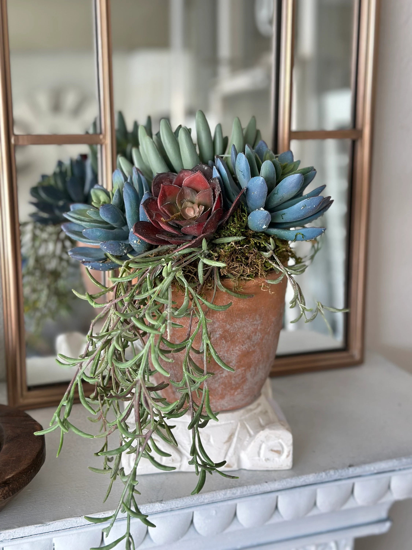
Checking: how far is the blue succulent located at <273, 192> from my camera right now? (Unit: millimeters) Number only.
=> 688
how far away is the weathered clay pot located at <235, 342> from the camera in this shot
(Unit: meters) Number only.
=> 0.718
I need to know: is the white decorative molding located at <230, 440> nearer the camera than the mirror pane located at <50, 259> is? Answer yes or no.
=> Yes.
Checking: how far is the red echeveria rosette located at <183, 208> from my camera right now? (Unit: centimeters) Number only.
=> 69.4
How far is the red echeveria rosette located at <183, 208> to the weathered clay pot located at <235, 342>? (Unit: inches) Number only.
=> 5.3
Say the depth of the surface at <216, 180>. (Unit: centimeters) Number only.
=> 68.5
